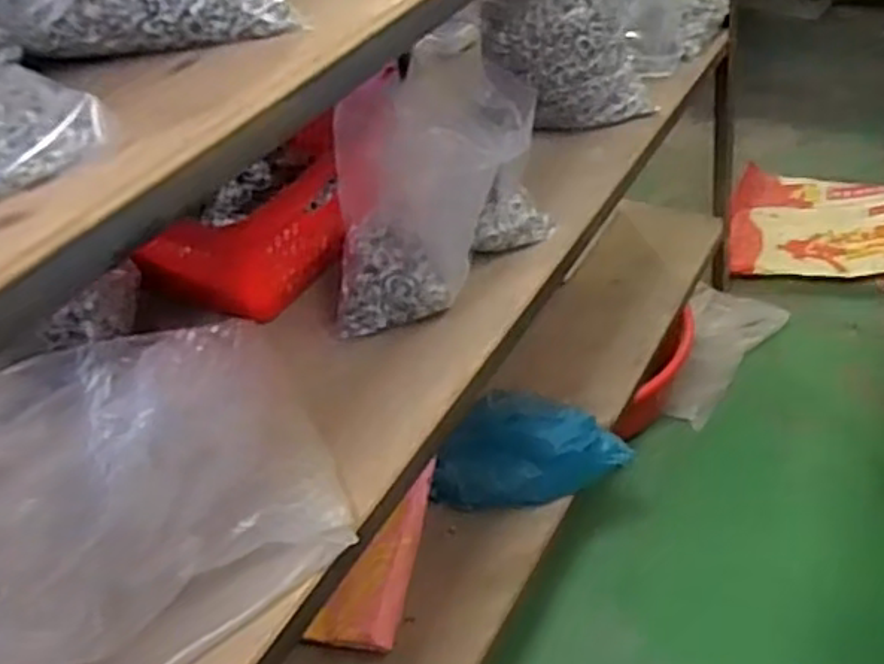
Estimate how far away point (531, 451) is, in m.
1.167
